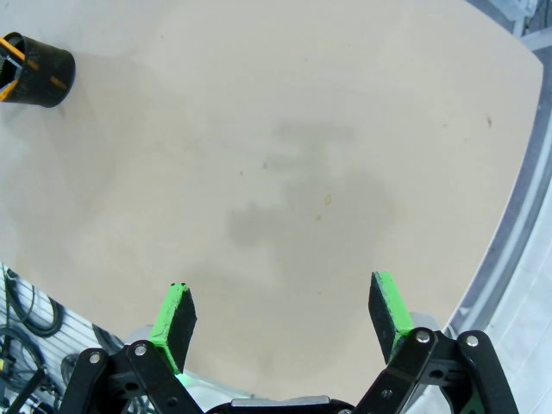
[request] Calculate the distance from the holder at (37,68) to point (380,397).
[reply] 39.3 cm.
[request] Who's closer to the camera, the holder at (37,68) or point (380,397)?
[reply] Point (380,397).
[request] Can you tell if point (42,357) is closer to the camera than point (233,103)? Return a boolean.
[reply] False
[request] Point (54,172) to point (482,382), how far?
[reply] 45.1 cm.
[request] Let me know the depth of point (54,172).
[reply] 33.3 cm.
